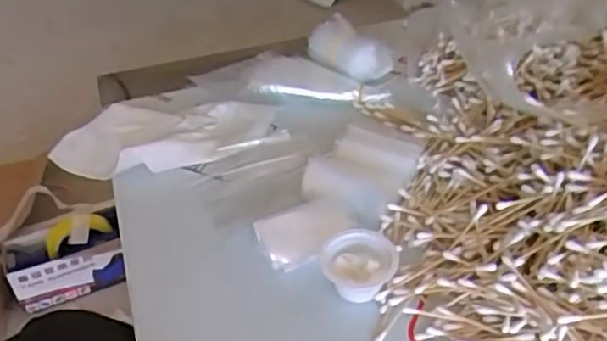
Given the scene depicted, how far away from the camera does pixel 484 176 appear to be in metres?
0.509

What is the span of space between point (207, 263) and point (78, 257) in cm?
56.3

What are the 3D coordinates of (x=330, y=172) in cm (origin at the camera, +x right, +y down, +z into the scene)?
(2.2, 0.2, 51.2)

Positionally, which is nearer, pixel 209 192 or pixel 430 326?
pixel 430 326

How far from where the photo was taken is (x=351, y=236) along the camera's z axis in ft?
1.495

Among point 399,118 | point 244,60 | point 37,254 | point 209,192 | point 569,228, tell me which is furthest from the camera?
point 37,254

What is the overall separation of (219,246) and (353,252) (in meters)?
0.108

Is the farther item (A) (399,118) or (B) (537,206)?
(A) (399,118)

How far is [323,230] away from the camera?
47.1cm

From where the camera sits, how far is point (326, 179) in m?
0.506

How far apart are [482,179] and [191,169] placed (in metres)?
0.248

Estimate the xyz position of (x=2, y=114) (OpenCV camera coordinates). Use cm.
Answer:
(-71.1, -13.3, 147.8)

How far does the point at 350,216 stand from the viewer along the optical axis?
48.1 cm

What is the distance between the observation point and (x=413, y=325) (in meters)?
0.420

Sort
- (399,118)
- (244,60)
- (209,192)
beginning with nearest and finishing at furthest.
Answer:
(209,192) < (399,118) < (244,60)

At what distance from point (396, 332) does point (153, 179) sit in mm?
255

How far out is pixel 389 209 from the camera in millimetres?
492

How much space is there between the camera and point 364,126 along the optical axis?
22.59 inches

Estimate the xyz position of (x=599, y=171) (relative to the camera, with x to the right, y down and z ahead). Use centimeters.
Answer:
(20.5, 0.1, 43.3)

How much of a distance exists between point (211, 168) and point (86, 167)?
116mm

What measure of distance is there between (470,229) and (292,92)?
23.8 cm

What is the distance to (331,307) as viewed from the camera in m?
0.439

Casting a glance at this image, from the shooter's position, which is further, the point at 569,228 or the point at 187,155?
the point at 187,155
